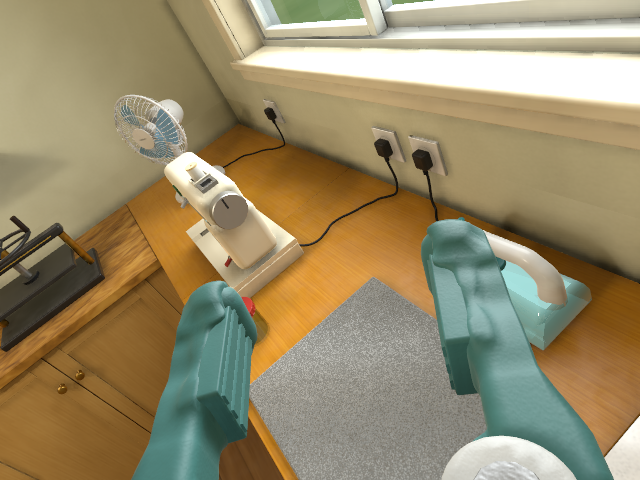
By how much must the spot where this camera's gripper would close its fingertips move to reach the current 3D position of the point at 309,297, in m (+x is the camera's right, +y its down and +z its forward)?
(-0.027, 0.113, 0.828)

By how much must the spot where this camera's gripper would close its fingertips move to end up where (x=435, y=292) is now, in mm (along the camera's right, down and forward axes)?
(22, -1, -27)

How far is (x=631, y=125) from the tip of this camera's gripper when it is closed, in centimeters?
52.9

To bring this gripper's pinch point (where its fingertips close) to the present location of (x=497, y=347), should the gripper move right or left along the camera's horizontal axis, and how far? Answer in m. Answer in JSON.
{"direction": "right", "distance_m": 0.028}

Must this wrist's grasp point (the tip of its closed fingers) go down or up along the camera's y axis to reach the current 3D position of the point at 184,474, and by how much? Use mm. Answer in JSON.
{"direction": "down", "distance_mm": 29}

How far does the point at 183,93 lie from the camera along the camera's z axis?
5.941ft

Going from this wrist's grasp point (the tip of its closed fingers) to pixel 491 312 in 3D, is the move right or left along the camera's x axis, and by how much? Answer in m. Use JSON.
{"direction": "right", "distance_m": 0.030}

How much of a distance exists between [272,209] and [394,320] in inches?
24.22

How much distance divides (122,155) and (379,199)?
119.9 cm

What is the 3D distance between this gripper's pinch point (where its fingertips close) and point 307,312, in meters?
0.810

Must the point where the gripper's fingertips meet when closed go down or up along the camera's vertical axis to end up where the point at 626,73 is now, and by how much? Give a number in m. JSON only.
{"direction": "up", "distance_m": 0.212}

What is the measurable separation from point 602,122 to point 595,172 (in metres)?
0.104

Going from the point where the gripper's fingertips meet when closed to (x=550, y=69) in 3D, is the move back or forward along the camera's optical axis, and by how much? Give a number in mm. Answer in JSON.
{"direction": "forward", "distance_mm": 471}

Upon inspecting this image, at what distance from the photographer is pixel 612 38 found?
553mm

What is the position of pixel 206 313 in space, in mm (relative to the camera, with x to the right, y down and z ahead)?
(-29, 19, 112)

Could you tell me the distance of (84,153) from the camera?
66.99 inches

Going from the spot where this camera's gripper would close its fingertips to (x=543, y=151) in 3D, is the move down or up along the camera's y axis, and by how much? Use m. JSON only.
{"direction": "up", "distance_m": 0.148}

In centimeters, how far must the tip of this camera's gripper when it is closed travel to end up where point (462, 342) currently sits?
4.7

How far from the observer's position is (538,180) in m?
0.712

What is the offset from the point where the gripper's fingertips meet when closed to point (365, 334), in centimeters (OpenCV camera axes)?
(8.0, 16.1, 67.6)
